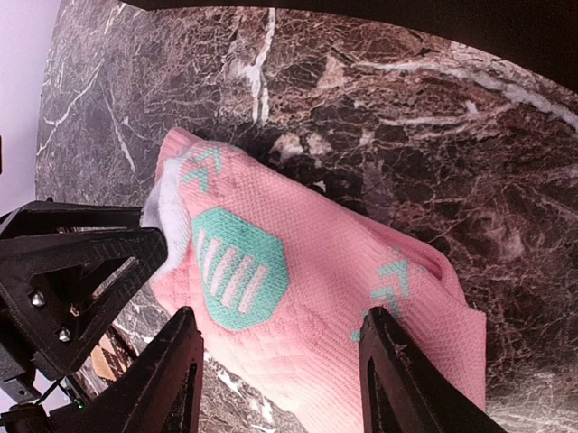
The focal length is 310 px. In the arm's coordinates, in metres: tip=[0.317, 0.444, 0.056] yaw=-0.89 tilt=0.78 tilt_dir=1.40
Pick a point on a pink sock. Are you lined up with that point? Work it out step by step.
Pink sock: at (280, 271)
Spot straight below the gripper: (324, 302)
Gap right in the image ≈ -0.017 m
Gap up in the image ≈ 0.009 m
Image right, in the arm's axes = (cos(yaw), sin(yaw)) = (cos(-0.89), sin(-0.89)) = (0.629, -0.777)
Image up, in the arm's axes = (-sin(yaw), cos(yaw)) = (0.777, 0.629)
Move = gap right · image right + gap up · image up = -0.017 · (0.629, -0.777) + 0.009 · (0.777, 0.629) = (-0.004, 0.019) m
New position = tip + move = (0.317, 0.444) + (-0.004, 0.019) = (0.313, 0.463) m
Length of the move = √((-0.004)² + 0.019²) = 0.019 m
Lined up (within 0.02 m)? 0.019 < 0.02, so yes
